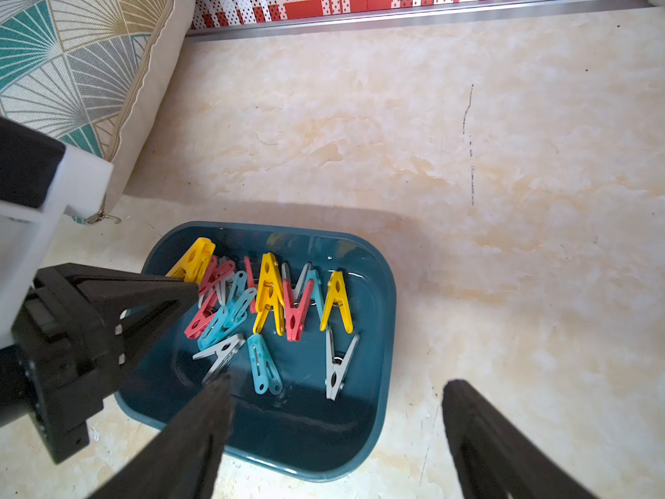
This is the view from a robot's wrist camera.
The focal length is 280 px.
(1) Identify the one closer to the camera: pixel (x=554, y=361) or pixel (x=11, y=27).
Solution: pixel (x=554, y=361)
(2) Which is closer to where the photo was taken from, pixel (x=284, y=205) or pixel (x=9, y=247)?
Solution: pixel (x=9, y=247)
(3) Estimate the extra distance from the camera to pixel (x=514, y=93) compared with pixel (x=415, y=379). Measure in cm.
Solution: 6.6 centimetres
(4) how far away is pixel (x=158, y=414) from the camera in this shot
Measure in cm.
Solution: 22.7 centimetres
(5) What is the direct line distance between pixel (x=9, y=247) and pixel (x=415, y=379) (cm)?
Solution: 26.9 centimetres
